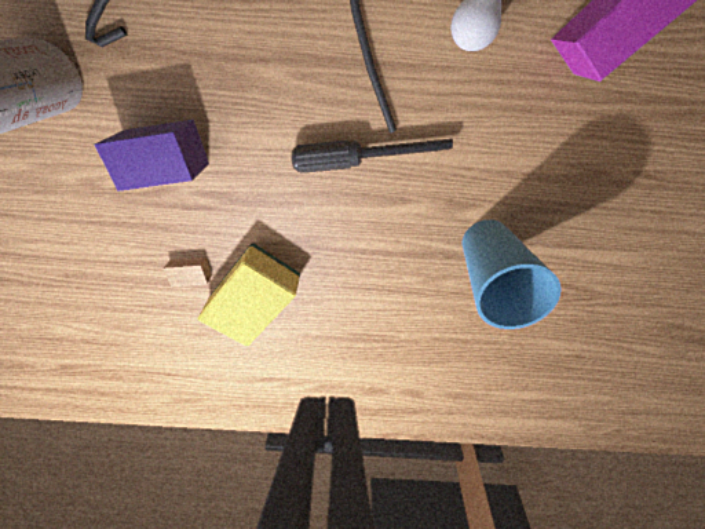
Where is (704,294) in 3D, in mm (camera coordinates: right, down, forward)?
(381, 32, 416)

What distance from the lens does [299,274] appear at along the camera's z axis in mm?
404

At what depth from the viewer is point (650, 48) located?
0.954 ft

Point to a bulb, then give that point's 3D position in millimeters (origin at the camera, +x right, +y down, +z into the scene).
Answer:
(477,24), at (83, -160, 256)

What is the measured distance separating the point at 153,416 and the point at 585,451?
2.351m

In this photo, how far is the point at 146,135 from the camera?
0.958 feet

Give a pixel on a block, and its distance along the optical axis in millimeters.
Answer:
[153, 154], 298 millimeters

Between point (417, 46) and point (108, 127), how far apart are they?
266mm

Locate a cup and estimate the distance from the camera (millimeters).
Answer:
(512,288), 350 millimeters

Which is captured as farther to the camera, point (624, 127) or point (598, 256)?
point (598, 256)

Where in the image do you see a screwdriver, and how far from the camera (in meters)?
[353,153], 0.316 meters

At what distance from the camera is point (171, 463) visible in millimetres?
2236

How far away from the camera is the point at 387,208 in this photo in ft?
1.202

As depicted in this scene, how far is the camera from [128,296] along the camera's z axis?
0.430 metres

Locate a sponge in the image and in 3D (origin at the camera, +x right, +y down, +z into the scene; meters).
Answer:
(251, 295), at (-0.100, 0.030, 0.377)

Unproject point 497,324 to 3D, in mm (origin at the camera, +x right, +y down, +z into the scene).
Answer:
(121, 50, 320)

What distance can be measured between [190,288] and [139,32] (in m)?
0.242

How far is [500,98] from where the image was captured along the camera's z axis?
1.022 feet

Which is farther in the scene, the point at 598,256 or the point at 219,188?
the point at 598,256

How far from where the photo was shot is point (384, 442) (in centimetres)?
146.2

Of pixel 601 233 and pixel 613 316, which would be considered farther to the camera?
pixel 613 316

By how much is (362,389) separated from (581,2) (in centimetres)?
45.0
